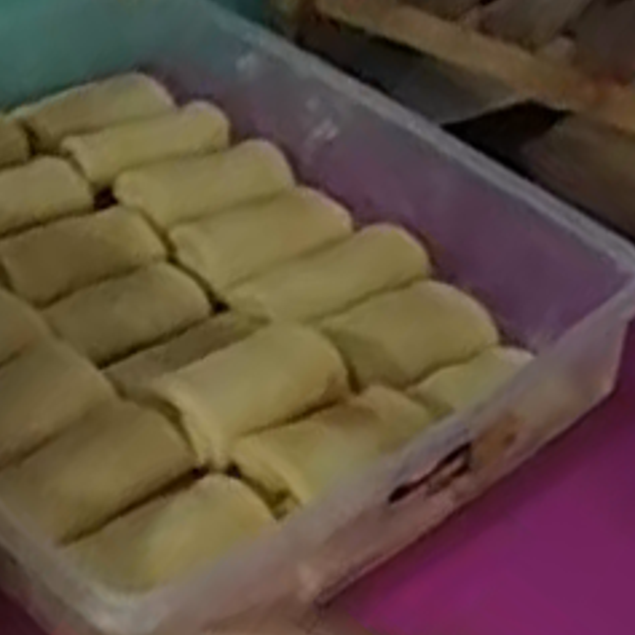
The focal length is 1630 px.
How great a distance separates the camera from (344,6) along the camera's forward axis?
0.963 meters

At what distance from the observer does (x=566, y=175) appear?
983mm

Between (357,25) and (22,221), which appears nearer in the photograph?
(22,221)

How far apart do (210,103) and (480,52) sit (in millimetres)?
155

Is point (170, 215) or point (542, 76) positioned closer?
point (170, 215)

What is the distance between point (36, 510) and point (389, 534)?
0.131 meters

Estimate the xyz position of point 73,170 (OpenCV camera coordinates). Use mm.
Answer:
(-120, -72, 800)

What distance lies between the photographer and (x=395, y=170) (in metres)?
0.783

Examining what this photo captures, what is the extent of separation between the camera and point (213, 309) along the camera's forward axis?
2.406 ft

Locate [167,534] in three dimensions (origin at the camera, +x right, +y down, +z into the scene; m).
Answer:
(-0.053, 0.077, 0.578)

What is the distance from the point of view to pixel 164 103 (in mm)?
852

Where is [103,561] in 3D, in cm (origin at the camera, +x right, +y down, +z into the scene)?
(-7.5, 8.5, 57.0)

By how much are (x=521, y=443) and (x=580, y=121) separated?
306mm

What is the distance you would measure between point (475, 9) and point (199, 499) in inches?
16.88

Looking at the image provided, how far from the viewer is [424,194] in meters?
0.775

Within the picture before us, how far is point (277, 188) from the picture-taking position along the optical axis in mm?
805

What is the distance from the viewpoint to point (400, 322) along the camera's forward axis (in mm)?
688

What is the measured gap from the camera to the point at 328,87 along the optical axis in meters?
0.789

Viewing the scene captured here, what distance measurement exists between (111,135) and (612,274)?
272 millimetres

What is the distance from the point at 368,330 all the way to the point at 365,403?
0.180ft

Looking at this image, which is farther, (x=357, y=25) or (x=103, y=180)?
(x=357, y=25)
